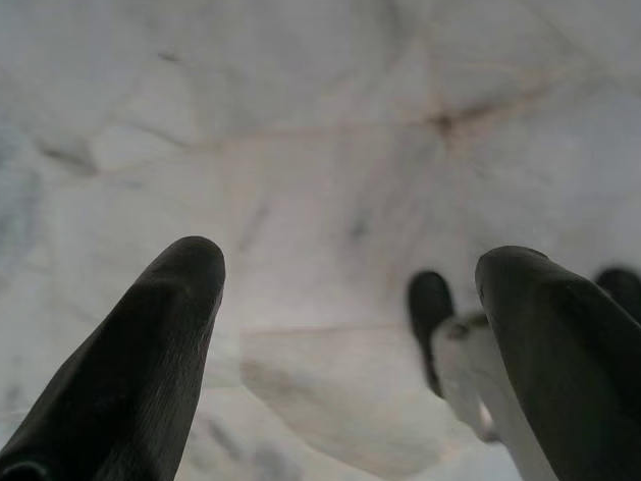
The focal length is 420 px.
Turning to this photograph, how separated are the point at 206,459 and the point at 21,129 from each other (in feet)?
2.426

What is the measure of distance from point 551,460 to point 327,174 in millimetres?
570

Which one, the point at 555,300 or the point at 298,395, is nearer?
the point at 555,300

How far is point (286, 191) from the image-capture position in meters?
0.635

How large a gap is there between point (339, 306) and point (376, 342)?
77 millimetres

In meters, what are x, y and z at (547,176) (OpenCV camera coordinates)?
(0.335, -0.093, 0.606)

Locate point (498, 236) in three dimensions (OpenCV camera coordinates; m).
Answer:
(0.263, -0.005, 0.610)

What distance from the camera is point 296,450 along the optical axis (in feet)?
2.093

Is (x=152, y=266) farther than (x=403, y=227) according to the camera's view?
No

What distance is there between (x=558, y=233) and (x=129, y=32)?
83.1 centimetres

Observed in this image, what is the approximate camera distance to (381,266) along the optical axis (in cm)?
62.3

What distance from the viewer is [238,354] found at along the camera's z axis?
0.647 m

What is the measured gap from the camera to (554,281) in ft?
0.249

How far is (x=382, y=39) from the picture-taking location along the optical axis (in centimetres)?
62.3

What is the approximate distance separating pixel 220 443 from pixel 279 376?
5.65 inches

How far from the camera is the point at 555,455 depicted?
7.3cm

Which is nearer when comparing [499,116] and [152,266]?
[152,266]

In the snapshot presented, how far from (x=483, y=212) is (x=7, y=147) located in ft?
3.021

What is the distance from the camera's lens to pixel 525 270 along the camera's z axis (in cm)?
8.6

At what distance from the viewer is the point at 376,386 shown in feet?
2.047

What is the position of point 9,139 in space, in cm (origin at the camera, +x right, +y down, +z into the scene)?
(-63.3, -20.7, 85.3)
